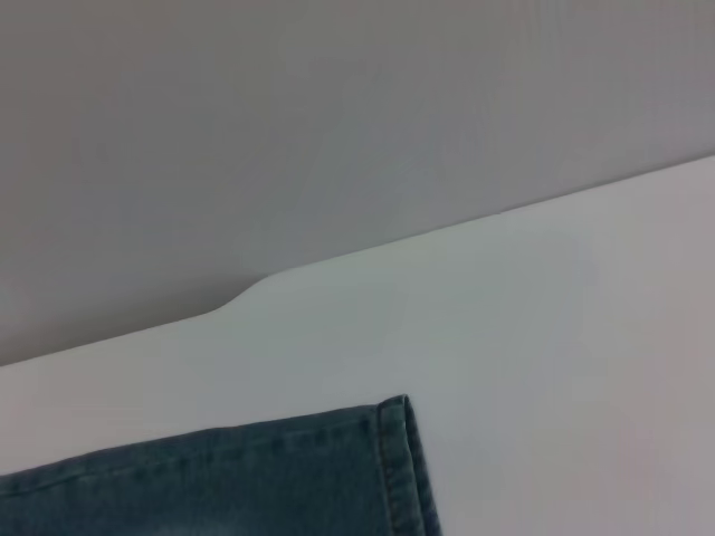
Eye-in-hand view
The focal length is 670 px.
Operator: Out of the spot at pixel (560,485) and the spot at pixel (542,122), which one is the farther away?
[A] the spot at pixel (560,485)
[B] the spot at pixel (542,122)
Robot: B
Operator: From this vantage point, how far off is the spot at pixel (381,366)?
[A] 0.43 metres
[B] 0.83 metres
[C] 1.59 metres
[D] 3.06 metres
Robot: A
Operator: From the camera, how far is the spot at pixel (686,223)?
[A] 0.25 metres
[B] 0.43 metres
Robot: B
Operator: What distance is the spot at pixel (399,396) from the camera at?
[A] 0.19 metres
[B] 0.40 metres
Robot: B
